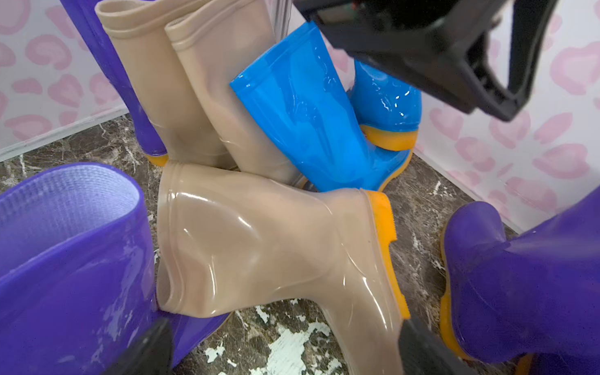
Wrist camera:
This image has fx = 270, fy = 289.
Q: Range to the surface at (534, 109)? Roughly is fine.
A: 18 inches.
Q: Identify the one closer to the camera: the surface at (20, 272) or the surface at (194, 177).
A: The surface at (20, 272).
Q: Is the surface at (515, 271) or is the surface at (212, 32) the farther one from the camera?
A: The surface at (515, 271).
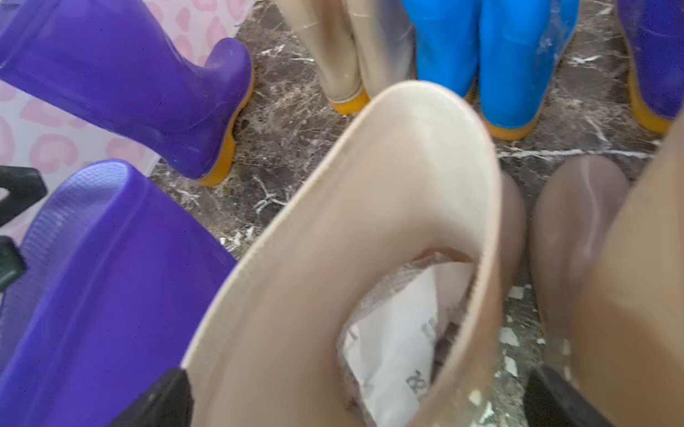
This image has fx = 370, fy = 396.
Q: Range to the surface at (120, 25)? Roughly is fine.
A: 15 inches.
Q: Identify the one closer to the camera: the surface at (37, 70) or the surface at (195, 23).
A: The surface at (37, 70).
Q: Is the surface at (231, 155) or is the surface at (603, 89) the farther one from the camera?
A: The surface at (231, 155).
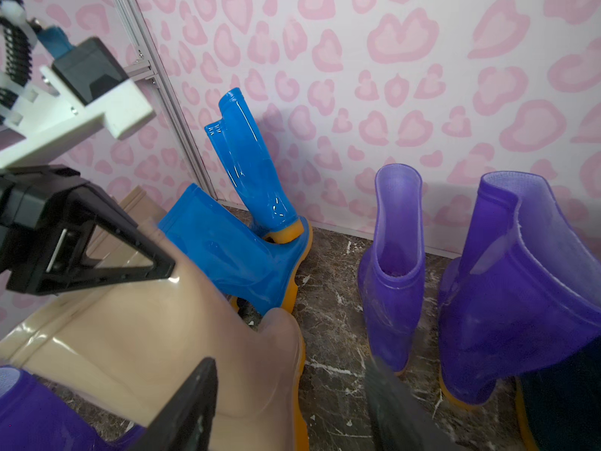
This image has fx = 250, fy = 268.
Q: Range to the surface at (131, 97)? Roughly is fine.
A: 6 inches.
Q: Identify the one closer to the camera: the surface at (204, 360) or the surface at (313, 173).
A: The surface at (204, 360).
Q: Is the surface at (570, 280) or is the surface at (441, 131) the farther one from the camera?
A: The surface at (441, 131).
